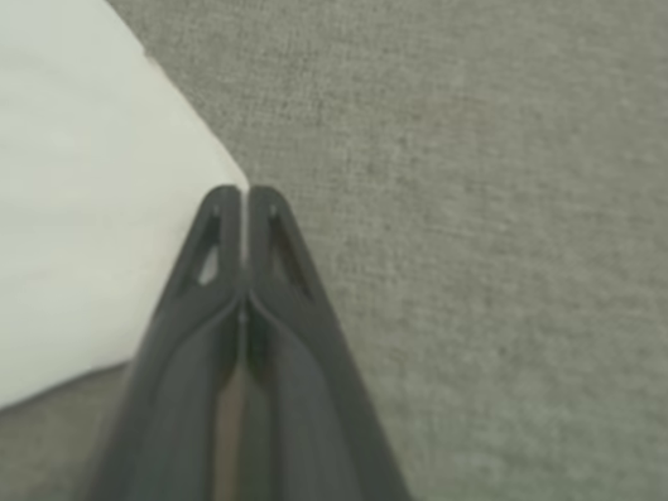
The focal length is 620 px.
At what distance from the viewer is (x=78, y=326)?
0.082 m

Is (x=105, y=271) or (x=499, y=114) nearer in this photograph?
(x=105, y=271)

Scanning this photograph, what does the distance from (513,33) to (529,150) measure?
0.111ft

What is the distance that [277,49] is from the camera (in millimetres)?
120

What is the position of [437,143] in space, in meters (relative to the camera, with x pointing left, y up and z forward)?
(-0.019, 0.020, 0.117)

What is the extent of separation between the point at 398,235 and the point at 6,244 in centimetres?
6.0

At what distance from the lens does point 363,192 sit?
107 mm

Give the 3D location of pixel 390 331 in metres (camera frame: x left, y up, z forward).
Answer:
(-0.008, -0.012, 0.096)

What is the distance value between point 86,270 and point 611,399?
0.078 metres

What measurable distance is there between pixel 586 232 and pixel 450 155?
1.03 inches

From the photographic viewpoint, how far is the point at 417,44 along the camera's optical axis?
0.129m

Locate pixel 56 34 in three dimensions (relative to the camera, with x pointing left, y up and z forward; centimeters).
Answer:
(5.0, 3.9, 10.4)

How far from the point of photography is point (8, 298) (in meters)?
0.081

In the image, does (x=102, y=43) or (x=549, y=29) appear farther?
(x=549, y=29)

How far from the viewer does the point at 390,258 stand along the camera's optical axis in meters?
0.102

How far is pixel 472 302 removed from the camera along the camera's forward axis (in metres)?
0.102

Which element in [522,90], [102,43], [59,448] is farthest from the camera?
[522,90]

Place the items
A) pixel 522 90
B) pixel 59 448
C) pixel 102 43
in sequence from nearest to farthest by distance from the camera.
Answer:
pixel 59 448, pixel 102 43, pixel 522 90

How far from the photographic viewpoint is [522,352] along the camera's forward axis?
0.326ft

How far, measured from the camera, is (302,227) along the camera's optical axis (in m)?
0.101

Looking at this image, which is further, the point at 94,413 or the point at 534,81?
the point at 534,81

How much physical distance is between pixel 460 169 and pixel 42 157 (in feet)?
0.235
